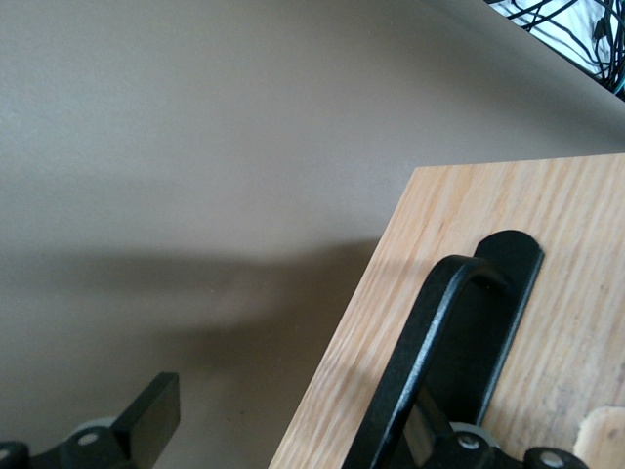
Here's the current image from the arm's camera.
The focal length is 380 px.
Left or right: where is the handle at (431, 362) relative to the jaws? Right.
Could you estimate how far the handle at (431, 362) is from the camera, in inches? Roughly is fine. 5 inches.
